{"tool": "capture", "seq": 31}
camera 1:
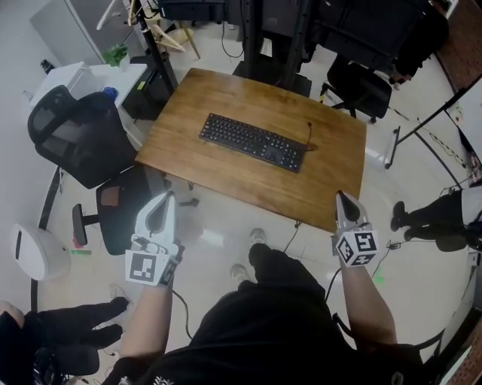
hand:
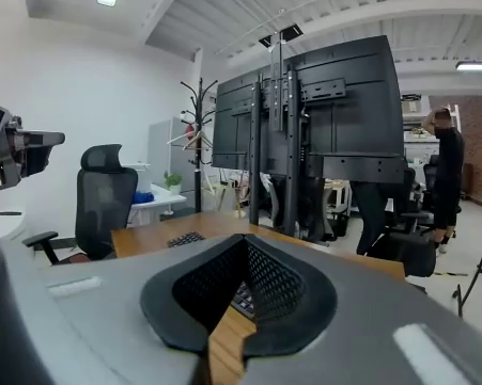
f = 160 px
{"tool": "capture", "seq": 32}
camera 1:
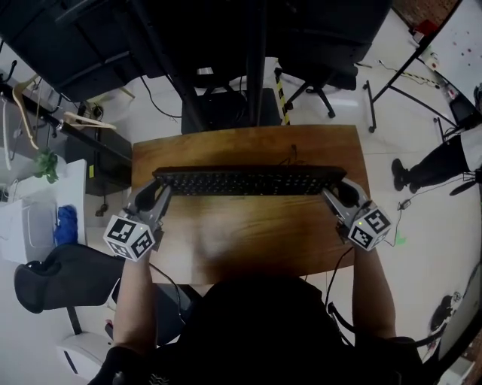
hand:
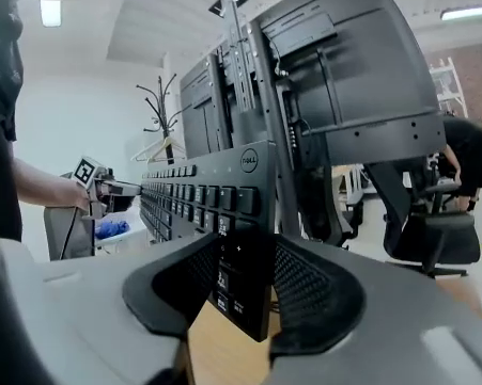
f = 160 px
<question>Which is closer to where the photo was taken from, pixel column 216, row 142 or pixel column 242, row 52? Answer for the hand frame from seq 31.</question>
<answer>pixel column 216, row 142</answer>
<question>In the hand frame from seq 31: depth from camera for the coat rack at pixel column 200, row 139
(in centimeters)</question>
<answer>120</answer>
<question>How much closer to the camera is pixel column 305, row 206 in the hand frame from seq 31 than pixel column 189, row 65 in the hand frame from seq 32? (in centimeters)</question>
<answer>91</answer>
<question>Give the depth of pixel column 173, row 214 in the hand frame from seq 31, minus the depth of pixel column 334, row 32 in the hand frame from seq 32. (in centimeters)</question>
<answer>143</answer>
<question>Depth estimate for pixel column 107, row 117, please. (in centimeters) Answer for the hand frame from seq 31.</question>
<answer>154</answer>
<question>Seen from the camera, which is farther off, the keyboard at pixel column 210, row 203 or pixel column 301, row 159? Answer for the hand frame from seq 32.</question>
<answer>pixel column 301, row 159</answer>
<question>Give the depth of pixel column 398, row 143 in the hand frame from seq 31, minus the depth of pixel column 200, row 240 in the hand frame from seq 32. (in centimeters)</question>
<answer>34</answer>
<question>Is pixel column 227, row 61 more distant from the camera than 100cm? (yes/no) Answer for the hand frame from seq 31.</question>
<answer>Yes.</answer>
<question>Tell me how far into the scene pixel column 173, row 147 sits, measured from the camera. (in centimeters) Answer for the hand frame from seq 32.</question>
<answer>102</answer>
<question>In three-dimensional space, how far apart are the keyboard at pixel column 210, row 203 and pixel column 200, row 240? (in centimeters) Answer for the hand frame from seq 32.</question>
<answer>3</answer>
